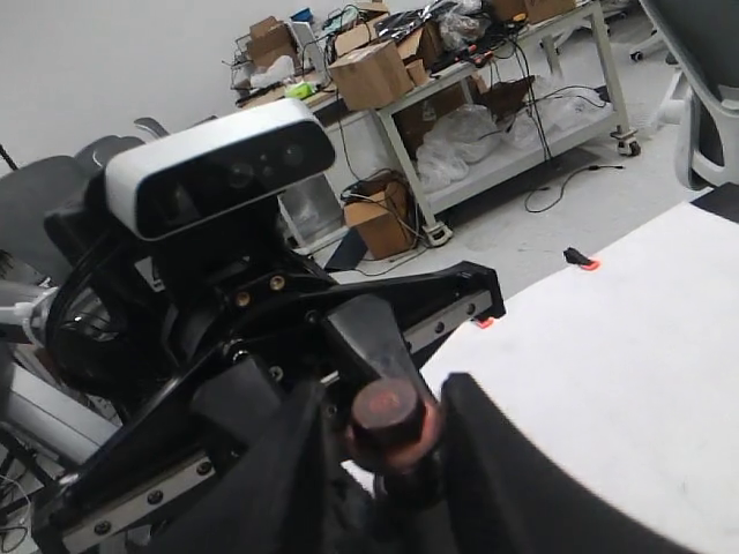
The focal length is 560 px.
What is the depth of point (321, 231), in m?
3.094
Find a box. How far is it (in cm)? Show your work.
Position in the image: (371, 77)
Edges: (340, 92), (402, 63)
Size in the image = √((402 − 340)² + (92 − 63)²) = 68 px
Actual size ≈ 27.2 cm
Distance from the camera = focal length × actual size ÷ size in the image = 560 × 27.2 ÷ 68 = 224.0 cm
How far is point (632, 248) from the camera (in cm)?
72.3
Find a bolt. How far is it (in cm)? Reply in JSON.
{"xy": [155, 496], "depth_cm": 18.3}
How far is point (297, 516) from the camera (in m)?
0.076
